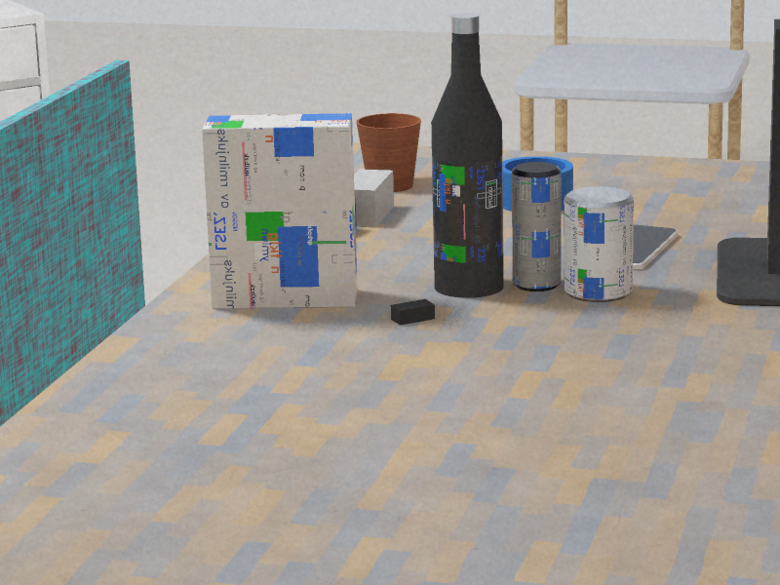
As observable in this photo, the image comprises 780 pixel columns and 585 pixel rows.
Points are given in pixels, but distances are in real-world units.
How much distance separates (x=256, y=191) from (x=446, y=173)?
202mm

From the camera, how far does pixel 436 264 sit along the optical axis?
227.4 centimetres

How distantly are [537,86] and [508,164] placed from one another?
1607mm

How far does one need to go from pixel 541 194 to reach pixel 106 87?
900mm

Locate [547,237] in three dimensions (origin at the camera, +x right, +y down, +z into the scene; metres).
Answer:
(0.170, -0.059, 2.252)

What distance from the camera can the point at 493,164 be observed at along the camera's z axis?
2.225m

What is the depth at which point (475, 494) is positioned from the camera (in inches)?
69.37

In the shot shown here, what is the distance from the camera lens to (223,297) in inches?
88.24

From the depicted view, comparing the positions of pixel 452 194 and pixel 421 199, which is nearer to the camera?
pixel 452 194

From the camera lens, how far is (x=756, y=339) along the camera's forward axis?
83.06 inches

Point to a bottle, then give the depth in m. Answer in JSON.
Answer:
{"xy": [467, 175], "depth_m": 2.216}

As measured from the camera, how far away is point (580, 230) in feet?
7.258

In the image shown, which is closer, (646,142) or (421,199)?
(421,199)

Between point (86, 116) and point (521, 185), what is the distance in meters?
0.840

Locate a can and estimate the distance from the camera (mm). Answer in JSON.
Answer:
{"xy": [536, 226], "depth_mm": 2247}

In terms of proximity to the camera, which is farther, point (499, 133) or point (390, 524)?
point (499, 133)

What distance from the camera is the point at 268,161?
219.2cm

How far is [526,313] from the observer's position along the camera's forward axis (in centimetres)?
220.6

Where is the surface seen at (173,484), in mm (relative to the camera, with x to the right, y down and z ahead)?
(-187, 165, 1800)
